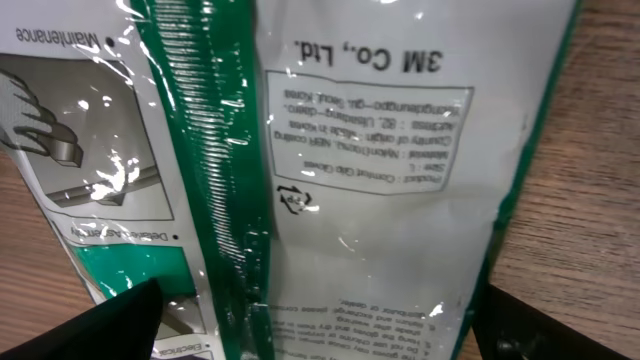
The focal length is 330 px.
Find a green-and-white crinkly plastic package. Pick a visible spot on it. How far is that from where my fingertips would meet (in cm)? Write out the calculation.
Where the fingertips would meet: at (316, 297), depth ≈ 9.5 cm
Green-and-white crinkly plastic package: at (270, 148), depth ≈ 7.1 cm
Forward = object depth - fingertip depth = 7.1 - 9.5 = -2.4 cm
Right of the fingertips ≈ -1.0 cm
Down from the fingertips ≈ -4.1 cm
Distance = sqrt(forward^2 + right^2 + down^2) = sqrt((-2.4)^2 + (-1.0)^2 + (-4.1)^2) = 4.9 cm
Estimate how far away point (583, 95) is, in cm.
6.5
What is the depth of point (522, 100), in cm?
6.5
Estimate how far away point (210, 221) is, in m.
0.08
